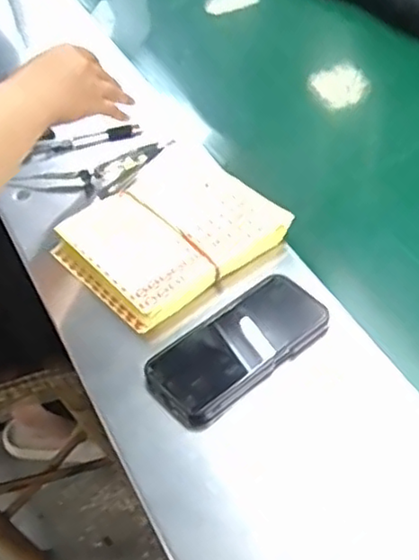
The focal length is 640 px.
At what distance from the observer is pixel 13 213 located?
0.781 metres

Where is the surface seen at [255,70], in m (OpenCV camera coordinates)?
(0.110, -0.443, 1.512)

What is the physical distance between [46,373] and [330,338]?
47.0 cm

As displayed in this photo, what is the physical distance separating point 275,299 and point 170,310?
10.1 centimetres

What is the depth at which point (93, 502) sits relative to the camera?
1303 millimetres

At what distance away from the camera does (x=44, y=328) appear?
889 millimetres

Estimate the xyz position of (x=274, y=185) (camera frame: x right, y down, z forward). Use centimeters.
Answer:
(17.3, -22.6, 170.9)

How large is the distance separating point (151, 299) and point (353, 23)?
2.606 ft

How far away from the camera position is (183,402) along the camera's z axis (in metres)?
0.534

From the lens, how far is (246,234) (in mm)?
662

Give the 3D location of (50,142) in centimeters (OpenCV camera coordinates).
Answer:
(-18.1, -15.0, 81.6)

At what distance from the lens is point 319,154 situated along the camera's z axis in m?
1.688

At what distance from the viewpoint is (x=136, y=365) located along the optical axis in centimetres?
57.7

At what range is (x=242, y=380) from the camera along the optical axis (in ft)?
1.795

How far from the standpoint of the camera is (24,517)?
126.6cm

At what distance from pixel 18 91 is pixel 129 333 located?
265 mm
